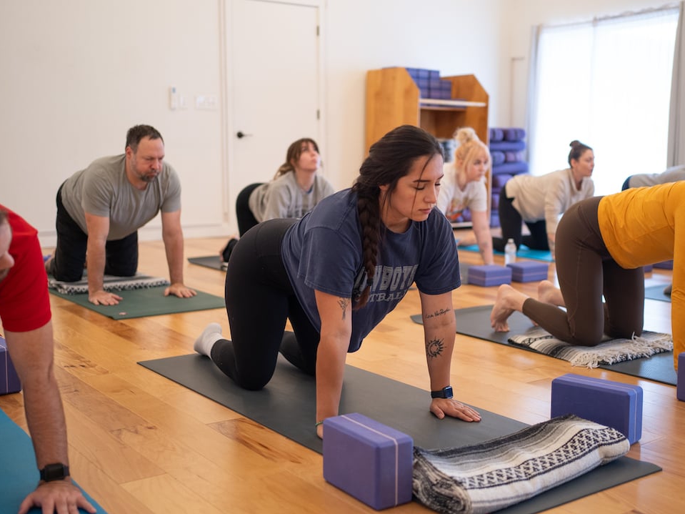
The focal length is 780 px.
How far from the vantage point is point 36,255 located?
1.55 metres

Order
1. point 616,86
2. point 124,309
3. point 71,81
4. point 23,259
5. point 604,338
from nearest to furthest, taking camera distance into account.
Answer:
point 23,259 < point 604,338 < point 124,309 < point 71,81 < point 616,86

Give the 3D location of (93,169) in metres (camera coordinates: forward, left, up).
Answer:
(3.85, 1.21, 0.42)

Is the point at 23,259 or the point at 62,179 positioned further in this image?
the point at 62,179

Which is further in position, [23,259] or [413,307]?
[413,307]

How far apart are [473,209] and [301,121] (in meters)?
2.86

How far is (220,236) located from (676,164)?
13.3 feet

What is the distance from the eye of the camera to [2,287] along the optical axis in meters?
1.51

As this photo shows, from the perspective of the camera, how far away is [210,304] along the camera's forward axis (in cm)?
391

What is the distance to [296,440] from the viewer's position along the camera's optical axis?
6.78 ft

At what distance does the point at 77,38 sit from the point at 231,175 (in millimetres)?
1665

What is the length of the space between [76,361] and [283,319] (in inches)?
37.8

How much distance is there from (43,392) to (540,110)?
7219mm

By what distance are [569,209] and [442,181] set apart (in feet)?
5.46

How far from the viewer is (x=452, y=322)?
2083 millimetres

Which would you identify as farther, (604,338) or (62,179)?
(62,179)

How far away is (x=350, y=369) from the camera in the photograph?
2.77 metres

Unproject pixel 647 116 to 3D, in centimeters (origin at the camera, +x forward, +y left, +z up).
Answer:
(700, -276, 127)

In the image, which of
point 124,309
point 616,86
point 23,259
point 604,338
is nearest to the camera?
point 23,259

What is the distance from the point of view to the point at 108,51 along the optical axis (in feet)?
20.5

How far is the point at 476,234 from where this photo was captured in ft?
16.2

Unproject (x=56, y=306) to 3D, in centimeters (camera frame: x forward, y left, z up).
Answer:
(387, 140, -24)

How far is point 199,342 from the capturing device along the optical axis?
9.52ft
